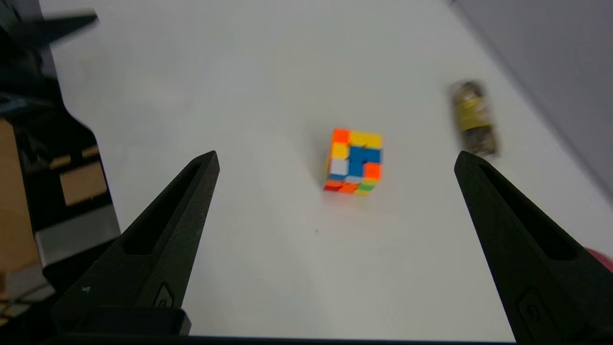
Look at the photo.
In this photo, of the spot at pixel 451,117 and the cube seen at 355,160, the one closer to the camera is the cube seen at 355,160.
Measured from the camera, the spot at pixel 527,277 is 82 millimeters away.
The photo places the spot at pixel 410,110 at a depth of 458 millimeters.
From where the picture was taken, the spot at pixel 261,178 is about 372 millimeters away.
The range from the camera to the spot at pixel 389,237 is 373 millimeters.
Comparing the spot at pixel 385,247 and the spot at pixel 372,69, the more distant object is the spot at pixel 372,69.
Measured point to point, the spot at pixel 410,110 and the cube seen at 355,160 are 181 millimeters apart.
